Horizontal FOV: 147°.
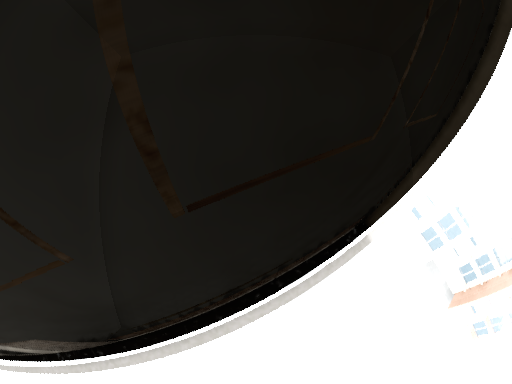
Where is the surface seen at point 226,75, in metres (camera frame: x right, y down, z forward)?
(-0.019, -0.076, 0.115)

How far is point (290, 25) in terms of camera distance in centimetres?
10.1

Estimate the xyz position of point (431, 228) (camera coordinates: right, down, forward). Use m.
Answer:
(20.315, 4.225, 16.566)

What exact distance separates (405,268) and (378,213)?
86.156 feet

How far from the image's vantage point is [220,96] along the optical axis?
12.6cm

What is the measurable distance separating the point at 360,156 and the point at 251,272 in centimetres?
53.2

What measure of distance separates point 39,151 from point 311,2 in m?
0.21

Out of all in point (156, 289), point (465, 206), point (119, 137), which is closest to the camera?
point (119, 137)

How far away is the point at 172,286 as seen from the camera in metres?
0.39

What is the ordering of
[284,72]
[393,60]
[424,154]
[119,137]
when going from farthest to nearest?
[424,154], [393,60], [284,72], [119,137]

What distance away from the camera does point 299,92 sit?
0.16 m

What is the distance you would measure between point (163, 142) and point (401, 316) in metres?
26.50

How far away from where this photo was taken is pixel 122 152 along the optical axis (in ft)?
0.38

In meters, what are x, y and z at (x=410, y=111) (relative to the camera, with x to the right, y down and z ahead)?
(0.336, -0.175, 0.318)

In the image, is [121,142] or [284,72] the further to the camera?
[284,72]

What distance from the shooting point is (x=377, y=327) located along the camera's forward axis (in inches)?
584.36

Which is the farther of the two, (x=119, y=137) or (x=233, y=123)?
(x=233, y=123)

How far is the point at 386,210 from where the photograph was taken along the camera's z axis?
137.4 centimetres

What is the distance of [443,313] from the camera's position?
14.47 meters

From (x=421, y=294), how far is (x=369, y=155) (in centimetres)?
2903.5

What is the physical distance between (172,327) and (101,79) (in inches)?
58.46

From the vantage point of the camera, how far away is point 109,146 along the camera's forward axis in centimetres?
10.6
